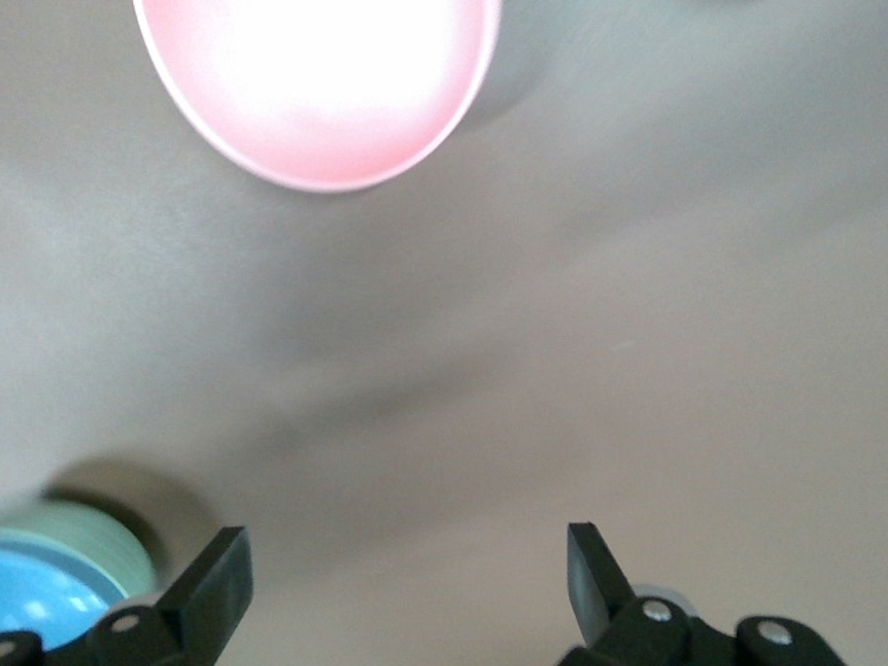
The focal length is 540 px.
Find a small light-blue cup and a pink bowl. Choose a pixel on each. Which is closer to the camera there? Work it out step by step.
Small light-blue cup: pixel (49, 597), depth ≈ 31.4 cm
Pink bowl: pixel (319, 83), depth ≈ 25.7 cm
Depths: 25.7 < 31.4
Answer: pink bowl
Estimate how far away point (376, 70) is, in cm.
25.4
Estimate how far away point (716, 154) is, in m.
0.267
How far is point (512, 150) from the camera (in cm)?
27.2
